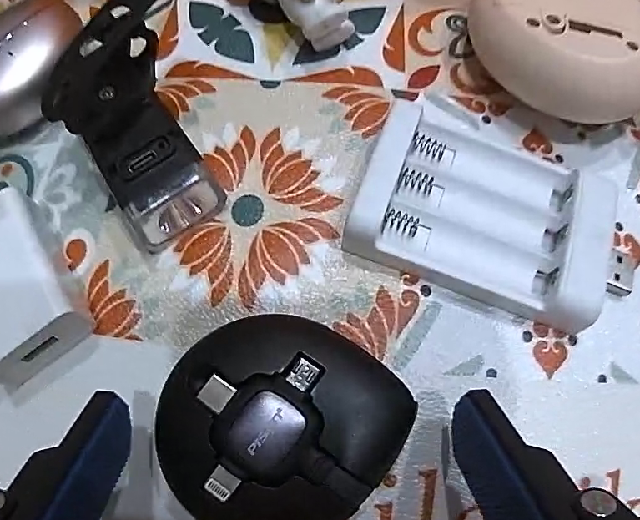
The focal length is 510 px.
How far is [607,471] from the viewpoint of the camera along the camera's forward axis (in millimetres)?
124

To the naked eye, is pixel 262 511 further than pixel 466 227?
No

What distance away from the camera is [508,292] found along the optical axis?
0.442 ft

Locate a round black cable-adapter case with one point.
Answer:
(286, 437)

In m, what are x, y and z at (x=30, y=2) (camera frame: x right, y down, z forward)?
(-0.108, -0.099, 0.155)

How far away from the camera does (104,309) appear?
0.14m

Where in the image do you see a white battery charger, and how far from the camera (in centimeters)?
(482, 212), 14.4 centimeters

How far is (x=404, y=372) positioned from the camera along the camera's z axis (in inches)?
5.32

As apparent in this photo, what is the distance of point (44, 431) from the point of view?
12.9 cm

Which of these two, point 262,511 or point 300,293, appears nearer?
point 262,511

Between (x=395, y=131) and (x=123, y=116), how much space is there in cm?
7.8

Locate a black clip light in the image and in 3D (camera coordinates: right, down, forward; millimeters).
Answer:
(136,108), at (-52, -44, 137)

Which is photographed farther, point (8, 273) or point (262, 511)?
point (8, 273)

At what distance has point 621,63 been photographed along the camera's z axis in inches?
5.05

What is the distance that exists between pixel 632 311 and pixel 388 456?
9.3cm

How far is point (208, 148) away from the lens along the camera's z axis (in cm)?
16.0

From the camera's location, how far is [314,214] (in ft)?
0.50

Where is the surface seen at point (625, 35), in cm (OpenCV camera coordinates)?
(9.8, -7.1, 13.1)

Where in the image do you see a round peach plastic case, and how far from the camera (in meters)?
(570, 45), 0.132 meters

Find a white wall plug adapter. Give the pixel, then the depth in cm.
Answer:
(11, 295), 12.0 cm

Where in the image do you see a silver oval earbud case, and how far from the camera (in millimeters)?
[7, 78], 143 millimeters

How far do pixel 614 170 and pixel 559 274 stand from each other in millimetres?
57

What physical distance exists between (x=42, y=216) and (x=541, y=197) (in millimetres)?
156
